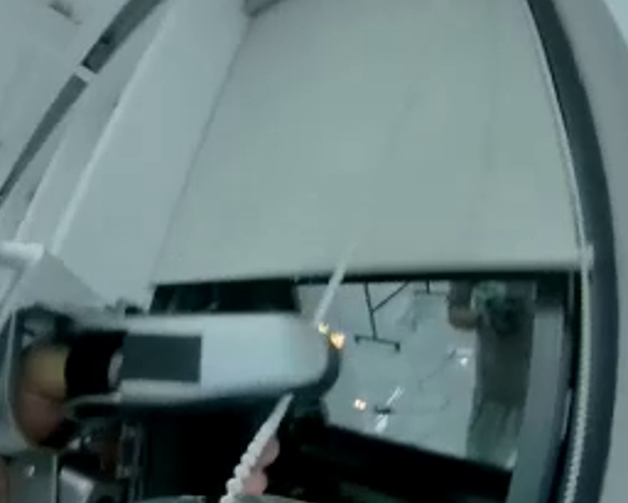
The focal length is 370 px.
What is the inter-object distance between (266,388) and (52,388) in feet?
0.317

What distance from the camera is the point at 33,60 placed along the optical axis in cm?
174.8

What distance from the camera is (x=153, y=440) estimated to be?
0.128m

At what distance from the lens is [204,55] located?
3.170 feet

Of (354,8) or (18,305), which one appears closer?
(18,305)

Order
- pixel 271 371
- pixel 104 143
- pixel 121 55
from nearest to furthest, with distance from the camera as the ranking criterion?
pixel 271 371 < pixel 104 143 < pixel 121 55

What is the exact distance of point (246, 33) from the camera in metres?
1.122

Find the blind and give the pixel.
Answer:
[418,106]

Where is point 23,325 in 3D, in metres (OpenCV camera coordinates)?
(-0.127, 0.030, 0.128)

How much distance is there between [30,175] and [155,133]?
8.528 feet

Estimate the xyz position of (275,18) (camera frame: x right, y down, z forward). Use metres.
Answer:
(-0.082, -0.691, 1.037)

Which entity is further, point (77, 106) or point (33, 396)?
point (77, 106)

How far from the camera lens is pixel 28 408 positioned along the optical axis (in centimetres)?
12.0

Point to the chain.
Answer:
[244, 474]

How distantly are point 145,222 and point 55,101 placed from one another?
178.1 cm

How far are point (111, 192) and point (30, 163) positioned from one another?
8.311 feet

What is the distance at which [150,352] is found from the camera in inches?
4.76

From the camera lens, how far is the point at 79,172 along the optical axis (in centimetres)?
147.1

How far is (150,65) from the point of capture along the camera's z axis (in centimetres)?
81.8
